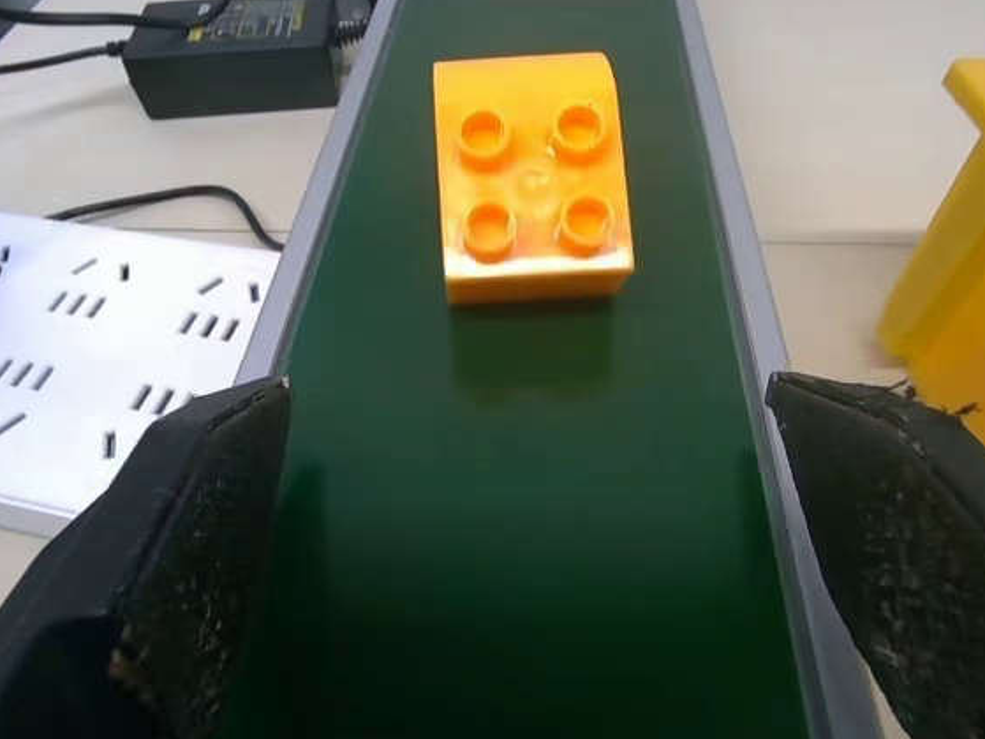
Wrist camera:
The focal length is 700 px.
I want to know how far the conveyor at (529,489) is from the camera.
Maybe 10.5 cm.
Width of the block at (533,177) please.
About 3.1 cm, judging by the image.
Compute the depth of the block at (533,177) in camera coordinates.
The block at (533,177) sits about 11.6 cm away.
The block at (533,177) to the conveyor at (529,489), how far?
It's about 5.1 cm.
